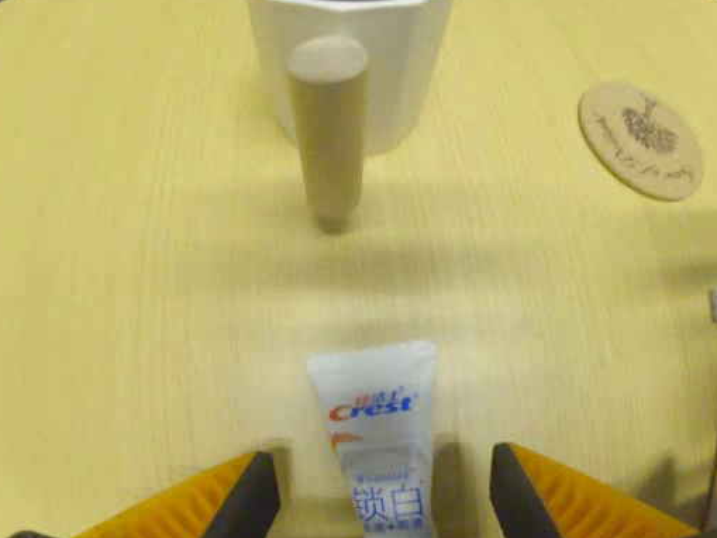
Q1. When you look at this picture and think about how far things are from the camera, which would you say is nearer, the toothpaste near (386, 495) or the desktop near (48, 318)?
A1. the toothpaste

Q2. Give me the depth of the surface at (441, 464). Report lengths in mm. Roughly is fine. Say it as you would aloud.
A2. one hundred sixty-two millimetres

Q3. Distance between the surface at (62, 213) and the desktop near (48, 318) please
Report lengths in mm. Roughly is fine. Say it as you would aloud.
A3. sixty-two millimetres

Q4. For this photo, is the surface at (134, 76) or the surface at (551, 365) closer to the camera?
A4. the surface at (551, 365)

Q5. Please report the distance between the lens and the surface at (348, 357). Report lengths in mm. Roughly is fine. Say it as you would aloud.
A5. one hundred seventy millimetres

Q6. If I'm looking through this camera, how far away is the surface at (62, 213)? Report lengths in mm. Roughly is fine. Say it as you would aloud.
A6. one hundred ninety-five millimetres

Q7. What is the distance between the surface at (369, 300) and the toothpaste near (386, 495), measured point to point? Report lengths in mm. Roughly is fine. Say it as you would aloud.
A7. eighty-eight millimetres

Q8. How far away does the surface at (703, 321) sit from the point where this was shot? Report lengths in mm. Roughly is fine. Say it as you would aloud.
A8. one hundred eighty-five millimetres

